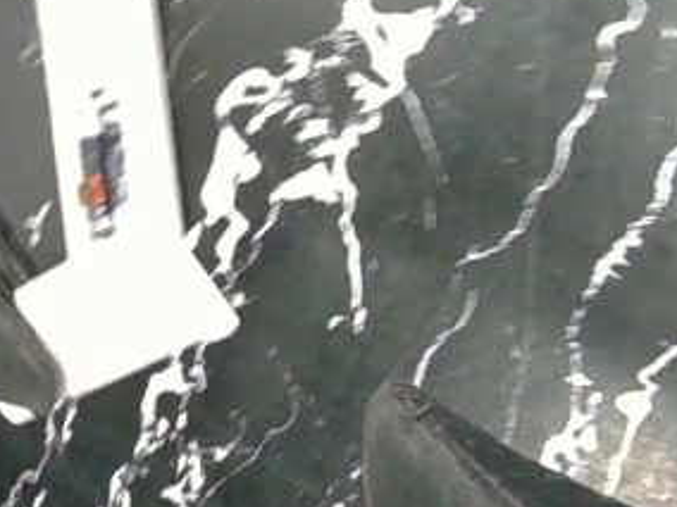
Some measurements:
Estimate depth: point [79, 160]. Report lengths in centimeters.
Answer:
34.2 cm
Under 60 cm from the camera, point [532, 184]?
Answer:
Yes
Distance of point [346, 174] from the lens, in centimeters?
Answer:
32.1 cm
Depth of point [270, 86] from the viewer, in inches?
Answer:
13.1 in
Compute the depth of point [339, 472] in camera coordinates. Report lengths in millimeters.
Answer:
322 mm
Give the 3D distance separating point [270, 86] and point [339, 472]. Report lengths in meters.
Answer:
0.123 m
